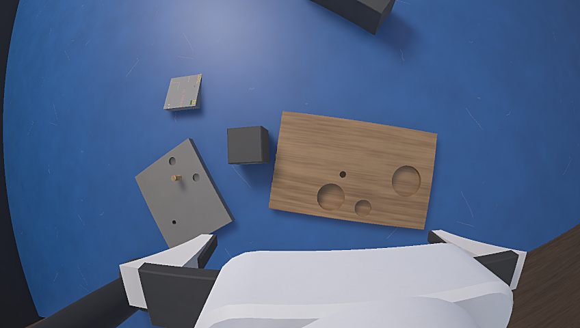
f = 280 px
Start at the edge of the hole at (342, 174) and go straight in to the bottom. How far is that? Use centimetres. 1.0 cm
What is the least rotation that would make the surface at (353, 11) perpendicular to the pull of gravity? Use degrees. 90°
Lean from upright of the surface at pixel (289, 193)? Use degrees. 90°
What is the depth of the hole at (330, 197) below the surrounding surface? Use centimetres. 1.0 cm
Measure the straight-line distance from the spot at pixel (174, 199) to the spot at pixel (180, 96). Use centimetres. 14.5 cm
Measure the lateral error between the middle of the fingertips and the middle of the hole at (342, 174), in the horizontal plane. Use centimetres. 3.5 cm
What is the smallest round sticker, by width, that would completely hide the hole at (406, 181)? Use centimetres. 3.9 cm
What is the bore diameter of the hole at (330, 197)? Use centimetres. 3.4 cm
